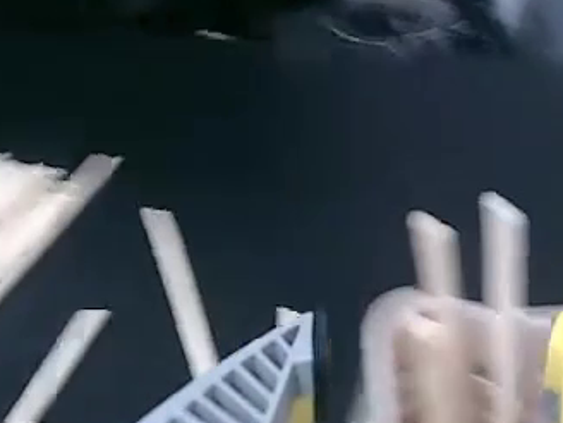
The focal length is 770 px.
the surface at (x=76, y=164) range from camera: 49 cm
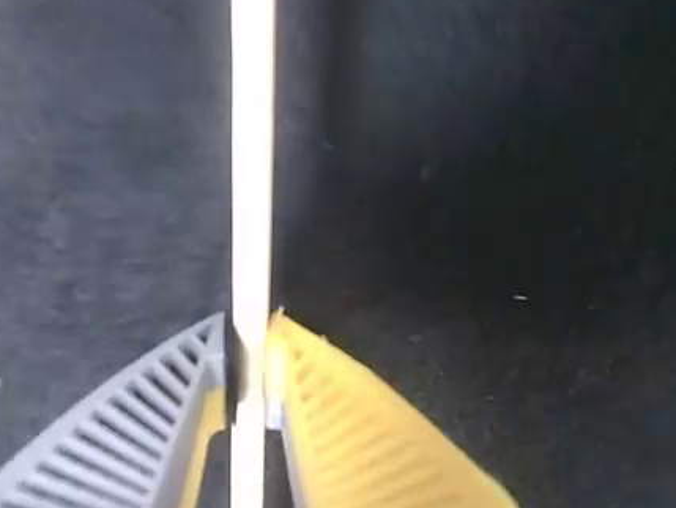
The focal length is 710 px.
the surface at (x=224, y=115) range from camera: 13 cm
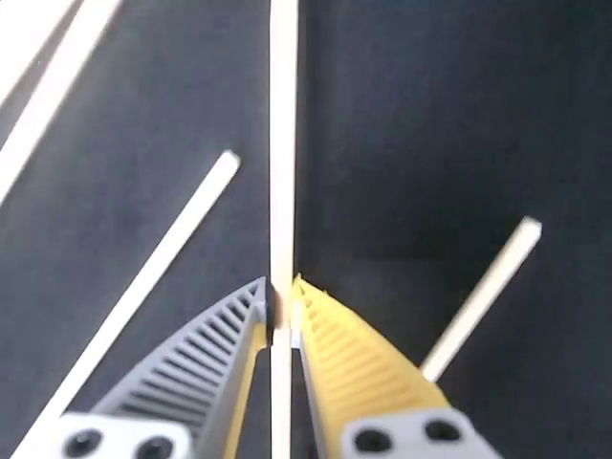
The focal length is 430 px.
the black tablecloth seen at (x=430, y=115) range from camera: 13 cm
